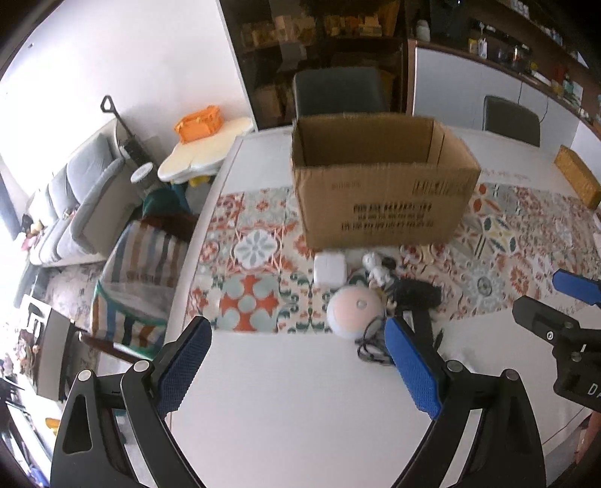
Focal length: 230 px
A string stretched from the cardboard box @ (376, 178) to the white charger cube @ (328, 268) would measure 5 inches.
